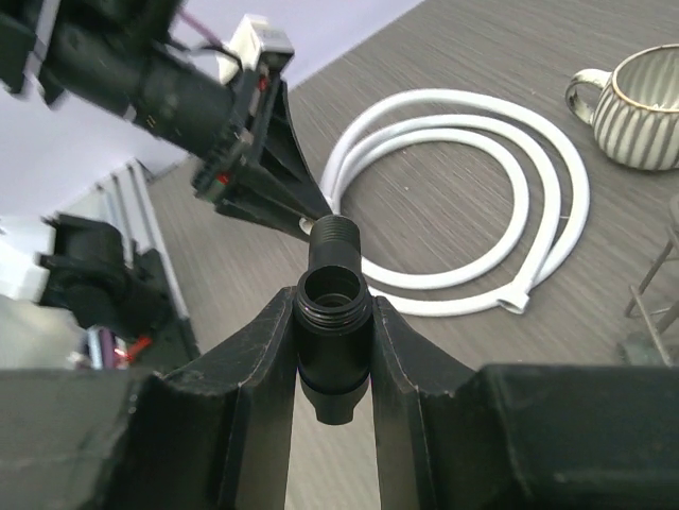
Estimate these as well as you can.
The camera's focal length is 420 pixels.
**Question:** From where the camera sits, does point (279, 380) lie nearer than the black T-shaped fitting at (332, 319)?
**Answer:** Yes

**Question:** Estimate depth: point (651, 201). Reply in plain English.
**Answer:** The photo places point (651, 201) at a depth of 36.7 cm.

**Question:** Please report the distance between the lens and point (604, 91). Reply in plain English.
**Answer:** The depth of point (604, 91) is 36.5 cm.

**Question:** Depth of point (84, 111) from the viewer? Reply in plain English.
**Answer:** Point (84, 111) appears at a camera distance of 59.3 cm.

